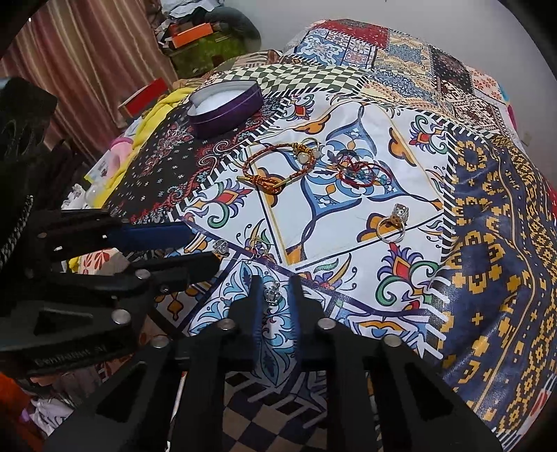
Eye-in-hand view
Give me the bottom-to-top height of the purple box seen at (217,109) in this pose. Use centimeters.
3.2 centimeters.
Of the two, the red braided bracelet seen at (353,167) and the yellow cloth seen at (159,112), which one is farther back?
The yellow cloth.
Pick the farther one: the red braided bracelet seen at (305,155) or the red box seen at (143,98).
The red box.
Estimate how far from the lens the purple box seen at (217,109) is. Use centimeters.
20.3 centimeters.
